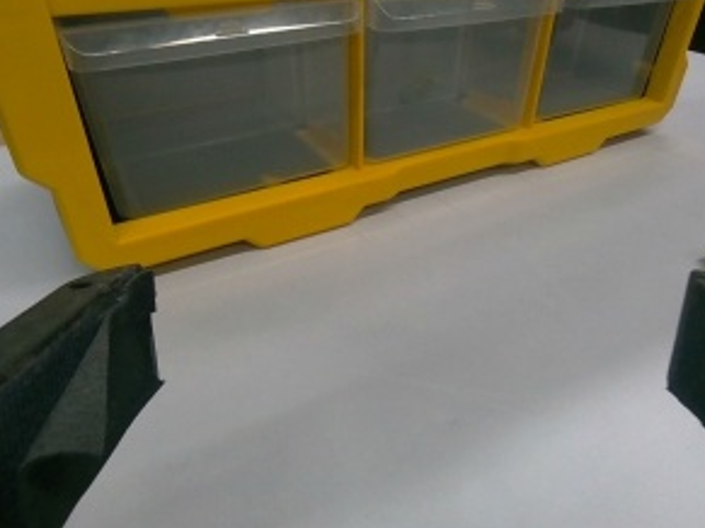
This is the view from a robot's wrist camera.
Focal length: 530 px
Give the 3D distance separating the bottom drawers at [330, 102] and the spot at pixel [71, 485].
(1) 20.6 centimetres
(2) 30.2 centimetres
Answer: (1)
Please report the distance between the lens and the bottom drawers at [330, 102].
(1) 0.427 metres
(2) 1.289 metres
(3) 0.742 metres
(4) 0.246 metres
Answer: (4)
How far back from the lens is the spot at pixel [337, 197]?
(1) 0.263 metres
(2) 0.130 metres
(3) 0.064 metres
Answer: (1)
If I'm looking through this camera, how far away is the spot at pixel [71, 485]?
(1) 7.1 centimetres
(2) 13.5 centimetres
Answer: (1)
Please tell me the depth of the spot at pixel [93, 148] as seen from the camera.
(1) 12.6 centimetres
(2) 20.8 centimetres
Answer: (2)
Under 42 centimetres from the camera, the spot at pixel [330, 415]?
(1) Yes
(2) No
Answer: (1)
